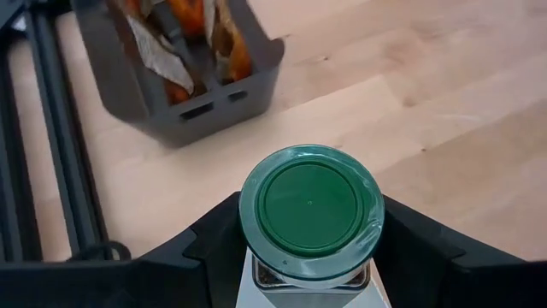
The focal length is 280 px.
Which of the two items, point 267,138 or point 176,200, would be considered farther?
point 267,138

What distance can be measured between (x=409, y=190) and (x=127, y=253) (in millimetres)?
257

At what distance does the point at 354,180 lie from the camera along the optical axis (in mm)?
86

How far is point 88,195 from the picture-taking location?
0.23 meters

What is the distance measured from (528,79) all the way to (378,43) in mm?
169

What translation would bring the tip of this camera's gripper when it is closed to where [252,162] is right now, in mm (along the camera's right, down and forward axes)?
(-32, -14, 154)

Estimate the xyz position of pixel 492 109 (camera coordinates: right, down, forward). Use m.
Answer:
(0.229, -0.050, 0.289)

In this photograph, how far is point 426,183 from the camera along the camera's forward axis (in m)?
0.26

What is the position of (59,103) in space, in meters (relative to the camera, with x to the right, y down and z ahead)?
(-0.205, -0.050, 0.259)

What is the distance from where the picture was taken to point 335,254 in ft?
0.25

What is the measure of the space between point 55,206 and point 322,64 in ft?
0.96

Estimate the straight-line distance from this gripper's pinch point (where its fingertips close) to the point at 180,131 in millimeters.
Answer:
158

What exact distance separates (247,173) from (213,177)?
0.03 m

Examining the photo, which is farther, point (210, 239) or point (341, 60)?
point (341, 60)

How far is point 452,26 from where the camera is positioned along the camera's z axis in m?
0.32

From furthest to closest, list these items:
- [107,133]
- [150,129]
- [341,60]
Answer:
[341,60], [107,133], [150,129]

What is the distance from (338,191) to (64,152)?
0.864 ft

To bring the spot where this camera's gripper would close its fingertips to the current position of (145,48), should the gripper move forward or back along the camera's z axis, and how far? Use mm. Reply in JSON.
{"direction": "forward", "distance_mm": 64}

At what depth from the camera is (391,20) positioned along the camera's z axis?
32.0cm

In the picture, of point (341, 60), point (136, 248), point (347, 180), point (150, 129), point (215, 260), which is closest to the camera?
point (215, 260)

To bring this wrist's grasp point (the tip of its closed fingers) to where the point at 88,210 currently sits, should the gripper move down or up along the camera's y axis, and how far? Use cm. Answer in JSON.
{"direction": "down", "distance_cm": 2.6}

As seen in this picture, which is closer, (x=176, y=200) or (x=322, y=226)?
(x=322, y=226)

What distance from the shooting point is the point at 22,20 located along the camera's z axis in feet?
0.94

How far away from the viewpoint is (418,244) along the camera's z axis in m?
0.07

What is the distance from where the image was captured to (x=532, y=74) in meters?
0.30

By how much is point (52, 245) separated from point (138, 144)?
112mm

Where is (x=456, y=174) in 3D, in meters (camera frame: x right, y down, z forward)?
(0.176, 0.017, 0.267)
